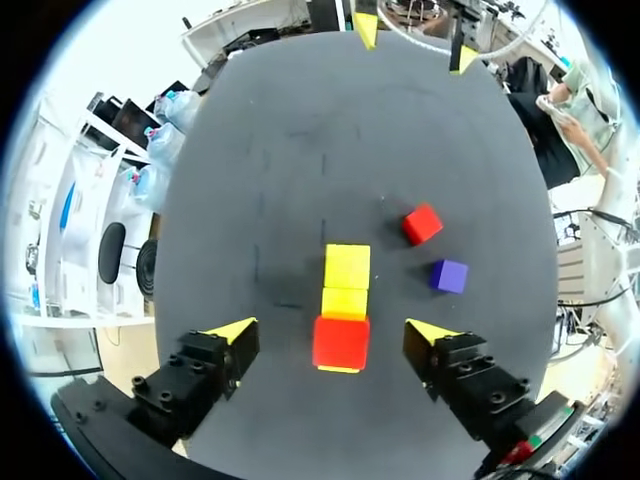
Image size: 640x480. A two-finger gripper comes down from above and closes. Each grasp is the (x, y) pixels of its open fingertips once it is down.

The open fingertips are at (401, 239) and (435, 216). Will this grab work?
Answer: Yes

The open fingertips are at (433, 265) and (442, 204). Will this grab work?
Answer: No

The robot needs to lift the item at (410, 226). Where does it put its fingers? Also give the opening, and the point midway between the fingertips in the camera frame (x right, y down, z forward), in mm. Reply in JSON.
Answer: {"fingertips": [[415, 261], [426, 199]], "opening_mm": 75, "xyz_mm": [105, -18, 224]}

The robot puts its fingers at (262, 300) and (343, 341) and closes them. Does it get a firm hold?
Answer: No

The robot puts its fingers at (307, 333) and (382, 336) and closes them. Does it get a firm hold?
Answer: Yes

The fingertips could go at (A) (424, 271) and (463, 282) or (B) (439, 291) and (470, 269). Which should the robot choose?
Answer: A

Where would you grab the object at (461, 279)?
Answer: [[440, 304], [449, 251]]

